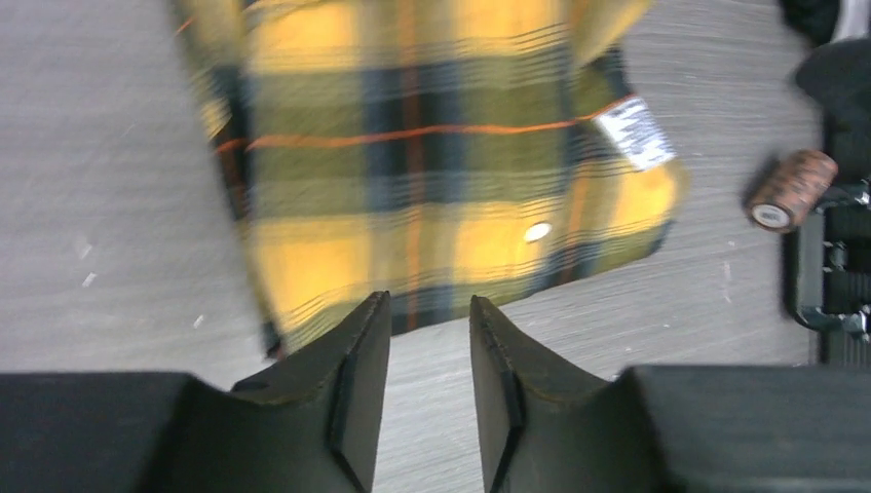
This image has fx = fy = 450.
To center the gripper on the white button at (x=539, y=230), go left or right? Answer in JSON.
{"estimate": "right"}
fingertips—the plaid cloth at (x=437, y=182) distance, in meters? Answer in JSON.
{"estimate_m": 0.084}
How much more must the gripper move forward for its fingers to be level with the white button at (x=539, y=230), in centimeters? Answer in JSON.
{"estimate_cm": 8.7}
